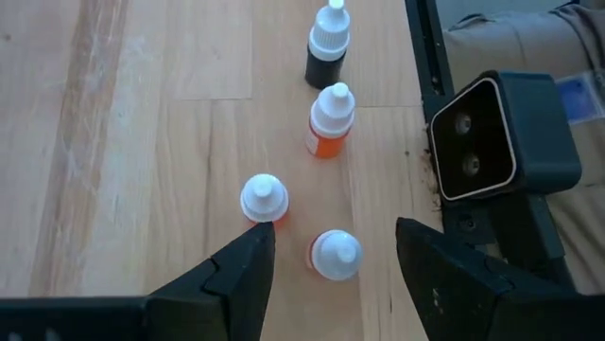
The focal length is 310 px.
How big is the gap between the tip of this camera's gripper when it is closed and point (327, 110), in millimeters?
44

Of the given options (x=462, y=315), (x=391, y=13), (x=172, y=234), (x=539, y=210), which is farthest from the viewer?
(x=391, y=13)

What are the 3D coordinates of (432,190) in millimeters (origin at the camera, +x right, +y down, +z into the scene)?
(65, 9, 155)

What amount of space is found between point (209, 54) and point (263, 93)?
3.7 centimetres

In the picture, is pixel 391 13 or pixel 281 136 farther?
pixel 391 13

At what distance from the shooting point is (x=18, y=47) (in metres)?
0.156

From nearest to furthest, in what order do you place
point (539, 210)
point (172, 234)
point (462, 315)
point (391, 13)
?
1. point (462, 315)
2. point (539, 210)
3. point (172, 234)
4. point (391, 13)

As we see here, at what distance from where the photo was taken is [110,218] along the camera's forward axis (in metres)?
0.138

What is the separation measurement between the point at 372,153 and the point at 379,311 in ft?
0.246

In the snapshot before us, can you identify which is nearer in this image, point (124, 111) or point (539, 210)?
point (539, 210)

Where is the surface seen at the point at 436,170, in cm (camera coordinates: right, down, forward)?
(6.5, -0.2, 15.1)

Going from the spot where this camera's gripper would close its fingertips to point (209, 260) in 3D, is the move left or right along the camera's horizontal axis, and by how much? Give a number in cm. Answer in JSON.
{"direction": "left", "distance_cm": 3.3}

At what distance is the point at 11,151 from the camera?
0.142 m

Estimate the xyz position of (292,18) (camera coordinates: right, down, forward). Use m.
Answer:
(-0.007, -0.090, 0.177)

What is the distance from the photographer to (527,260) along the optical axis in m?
0.115

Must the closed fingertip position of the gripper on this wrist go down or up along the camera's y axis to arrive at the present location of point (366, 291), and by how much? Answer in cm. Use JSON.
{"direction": "down", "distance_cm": 3.4}

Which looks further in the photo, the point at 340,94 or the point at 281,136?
the point at 281,136

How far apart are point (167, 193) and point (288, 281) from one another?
69mm

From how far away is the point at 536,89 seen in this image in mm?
112

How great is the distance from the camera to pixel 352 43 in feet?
0.577

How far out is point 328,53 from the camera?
13.6cm

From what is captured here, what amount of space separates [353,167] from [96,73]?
0.140 m

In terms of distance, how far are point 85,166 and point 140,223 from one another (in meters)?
0.039

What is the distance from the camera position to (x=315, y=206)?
0.485 feet

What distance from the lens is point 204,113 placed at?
156 millimetres

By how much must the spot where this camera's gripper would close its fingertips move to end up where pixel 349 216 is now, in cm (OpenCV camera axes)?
(1.1, 0.1, 3.8)

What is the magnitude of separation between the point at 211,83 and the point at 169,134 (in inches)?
1.36
